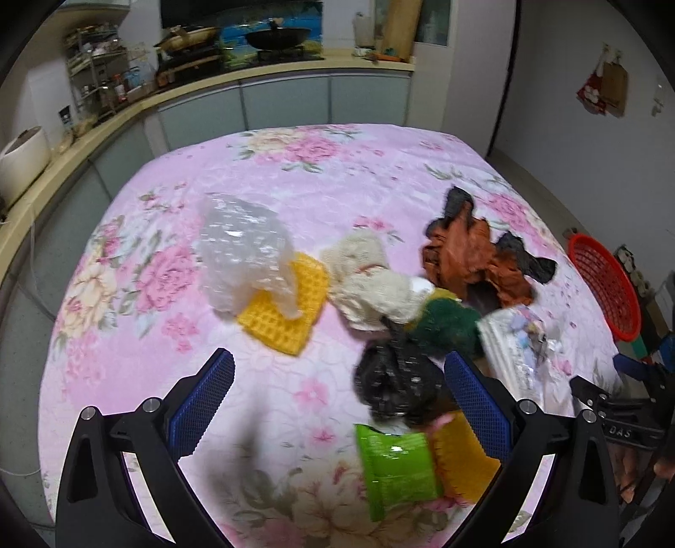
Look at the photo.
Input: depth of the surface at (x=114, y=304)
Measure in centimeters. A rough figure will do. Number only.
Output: 19
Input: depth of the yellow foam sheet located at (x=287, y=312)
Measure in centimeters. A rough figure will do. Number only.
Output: 17
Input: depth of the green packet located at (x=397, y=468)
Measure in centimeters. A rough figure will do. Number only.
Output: 11
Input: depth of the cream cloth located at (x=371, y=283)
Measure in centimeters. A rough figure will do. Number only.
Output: 17
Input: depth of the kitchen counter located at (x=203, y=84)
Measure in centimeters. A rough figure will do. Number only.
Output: 70
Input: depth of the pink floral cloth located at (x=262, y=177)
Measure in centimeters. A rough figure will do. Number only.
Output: 31
